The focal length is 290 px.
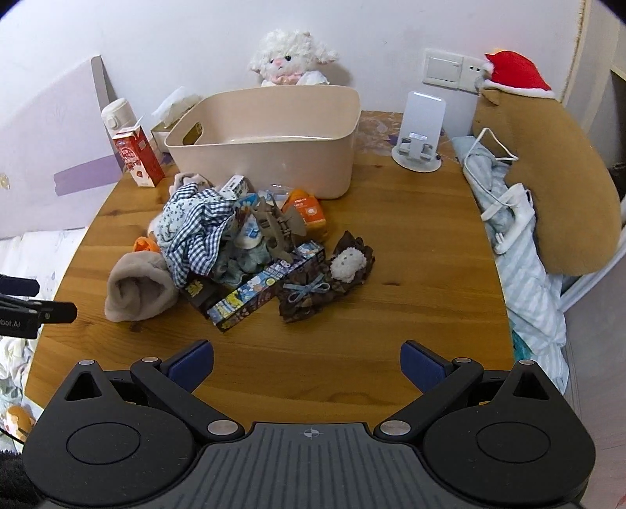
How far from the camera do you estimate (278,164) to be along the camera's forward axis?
13.71 inches

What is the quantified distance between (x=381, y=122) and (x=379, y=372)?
48.4cm

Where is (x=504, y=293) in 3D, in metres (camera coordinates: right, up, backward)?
(0.305, -0.028, -0.387)

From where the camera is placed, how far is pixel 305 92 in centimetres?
42.7

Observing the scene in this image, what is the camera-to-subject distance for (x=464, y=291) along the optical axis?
0.317 metres

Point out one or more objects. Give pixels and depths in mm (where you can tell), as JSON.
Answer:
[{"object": "phone stand", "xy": [421, 133], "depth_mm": 390}, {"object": "beige fuzzy hat", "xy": [137, 290], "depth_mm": 312}, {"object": "blue checked cloth", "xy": [196, 231], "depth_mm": 299}, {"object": "brown plush", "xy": [548, 188], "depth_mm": 343}, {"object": "red milk carton", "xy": [139, 159], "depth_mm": 438}, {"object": "empty beige bin", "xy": [266, 137]}]

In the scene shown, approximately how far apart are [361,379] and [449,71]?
603mm

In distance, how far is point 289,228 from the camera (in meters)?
0.326

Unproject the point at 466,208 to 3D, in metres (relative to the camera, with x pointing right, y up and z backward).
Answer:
(0.233, 0.100, -0.384)

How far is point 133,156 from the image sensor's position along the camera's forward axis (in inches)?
17.15

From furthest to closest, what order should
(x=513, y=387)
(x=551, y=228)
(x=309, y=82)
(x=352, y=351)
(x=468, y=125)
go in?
1. (x=468, y=125)
2. (x=309, y=82)
3. (x=551, y=228)
4. (x=352, y=351)
5. (x=513, y=387)

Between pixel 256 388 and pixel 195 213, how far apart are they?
0.656ft

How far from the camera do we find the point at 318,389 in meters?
0.282

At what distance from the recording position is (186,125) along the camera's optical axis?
41.9cm

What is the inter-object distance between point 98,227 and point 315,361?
1.628ft

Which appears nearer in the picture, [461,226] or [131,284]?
[131,284]

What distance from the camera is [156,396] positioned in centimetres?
6.6
